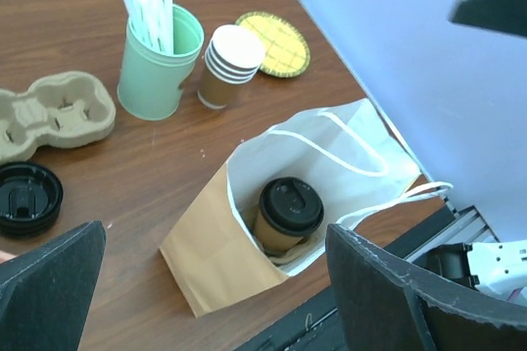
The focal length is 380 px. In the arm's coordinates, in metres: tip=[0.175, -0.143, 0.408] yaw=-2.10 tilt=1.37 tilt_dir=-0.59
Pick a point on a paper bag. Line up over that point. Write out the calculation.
Paper bag: pixel (340, 149)
Spot straight below the gripper: (118, 337)
Gap right in the image ≈ 0.227 m
Gap up in the image ≈ 0.210 m
Image right, in the arm's axes = (cos(yaw), sin(yaw)) = (cos(-2.10), sin(-2.10)) = (-0.505, -0.863)
Image up, in the arm's axes = (-sin(yaw), cos(yaw)) = (0.863, -0.505)
Move = gap right × image right + gap up × image up = 0.227 × (-0.505, -0.863) + 0.210 × (0.863, -0.505) = (0.067, -0.302) m
New position = tip + move = (0.175, -0.143) + (0.067, -0.302) = (0.242, -0.445) m
Distance to move = √(0.067² + (-0.302)²) = 0.309 m
Lined up already (within 0.02 m)? 0.309 ≥ 0.02, so no
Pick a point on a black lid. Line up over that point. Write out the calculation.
Black lid: pixel (20, 191)
Spot straight below the gripper: (118, 337)
Gap right in the image ≈ -0.146 m
Gap up in the image ≈ 0.156 m
Image right, in the arm's axes = (cos(yaw), sin(yaw)) = (cos(-2.10), sin(-2.10)) = (-0.505, -0.863)
Image up, in the arm's axes = (-sin(yaw), cos(yaw)) = (0.863, -0.505)
Move = gap right × image right + gap up × image up = -0.146 × (-0.505, -0.863) + 0.156 × (0.863, -0.505) = (0.208, 0.047) m
New position = tip + move = (0.175, -0.143) + (0.208, 0.047) = (0.383, -0.096) m
Distance to move = √(0.208² + 0.047²) = 0.213 m
Lined up already (within 0.02 m)? 0.213 ≥ 0.02, so no
